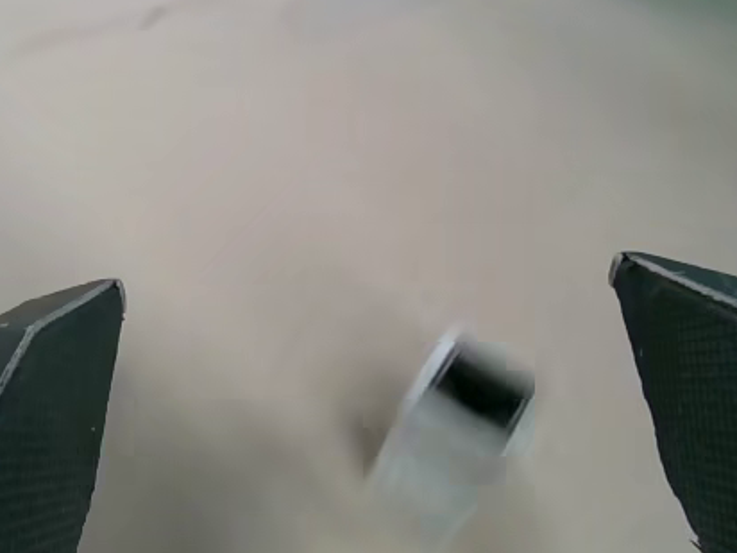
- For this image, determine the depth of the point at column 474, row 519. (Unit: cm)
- About 12.8 cm.
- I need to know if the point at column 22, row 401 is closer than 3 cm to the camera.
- No.
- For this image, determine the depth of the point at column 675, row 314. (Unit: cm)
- About 8.9 cm.
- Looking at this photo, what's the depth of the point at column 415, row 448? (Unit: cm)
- About 12.8 cm.
